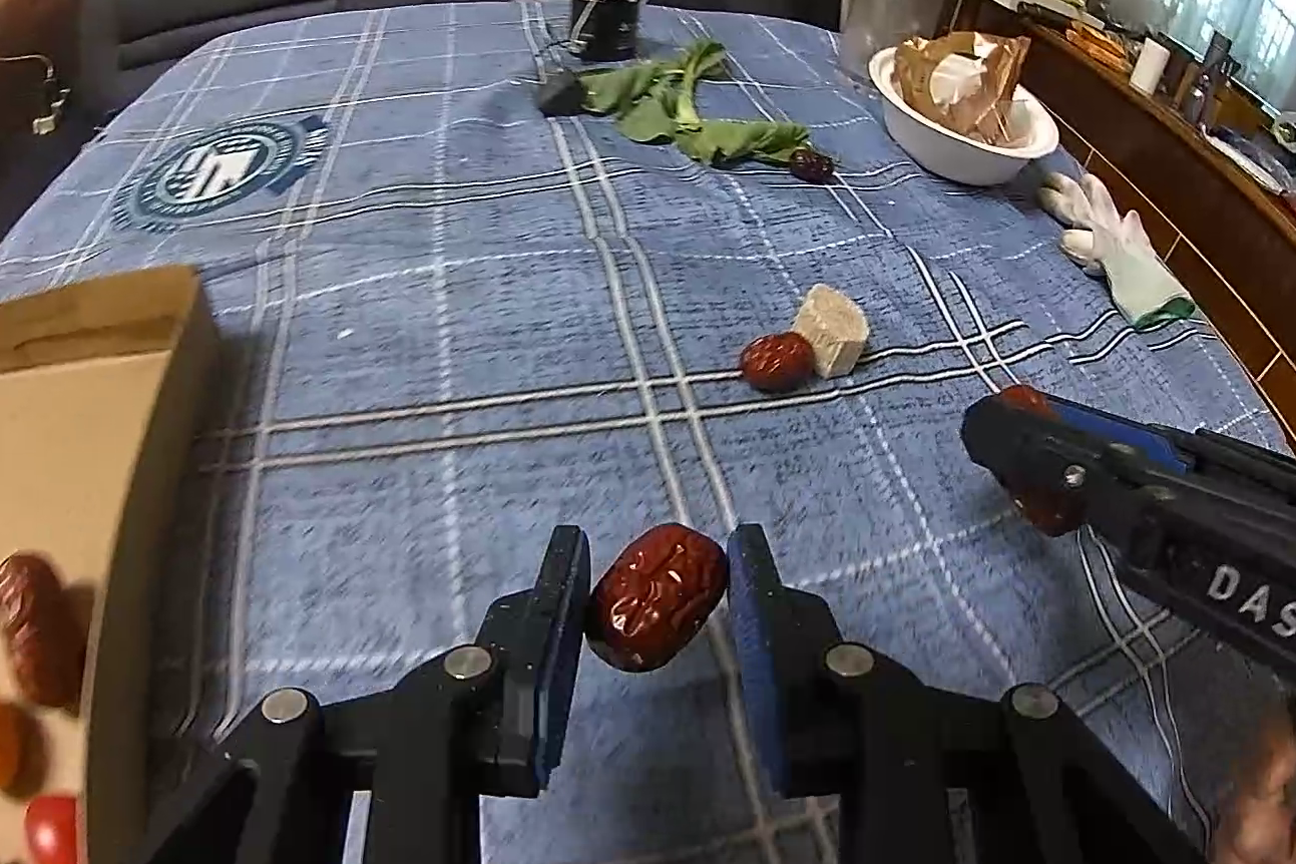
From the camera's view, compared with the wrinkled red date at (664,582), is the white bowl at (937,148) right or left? Right.
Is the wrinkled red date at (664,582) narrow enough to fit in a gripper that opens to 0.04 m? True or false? True.
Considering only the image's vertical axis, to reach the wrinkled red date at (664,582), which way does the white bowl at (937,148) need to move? Down.
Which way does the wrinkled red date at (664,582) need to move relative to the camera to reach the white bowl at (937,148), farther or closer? Farther.
